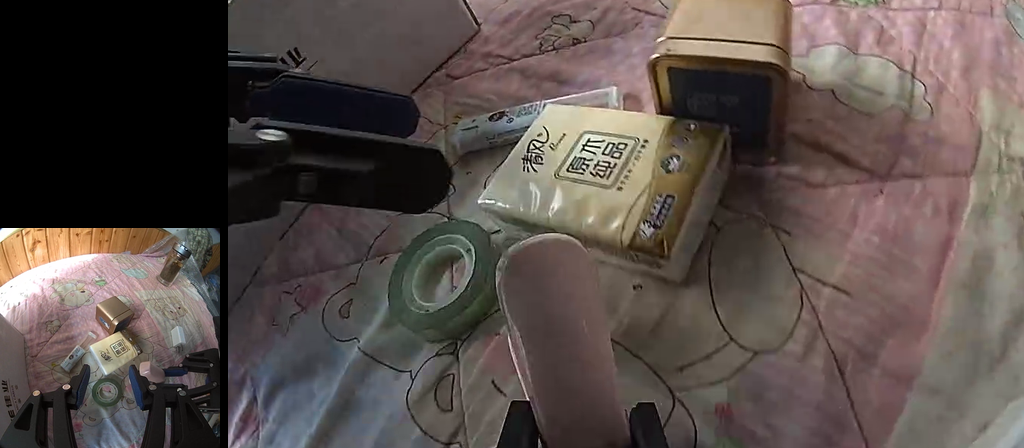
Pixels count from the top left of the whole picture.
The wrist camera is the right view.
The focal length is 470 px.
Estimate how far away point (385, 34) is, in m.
0.224
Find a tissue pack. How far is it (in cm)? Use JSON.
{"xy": [612, 182], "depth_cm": 14.0}
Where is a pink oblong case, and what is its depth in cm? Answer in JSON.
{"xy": [559, 327], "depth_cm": 10.7}
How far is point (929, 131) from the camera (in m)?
0.139
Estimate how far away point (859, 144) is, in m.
0.147
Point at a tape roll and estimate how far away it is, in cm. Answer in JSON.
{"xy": [445, 281], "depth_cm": 17.5}
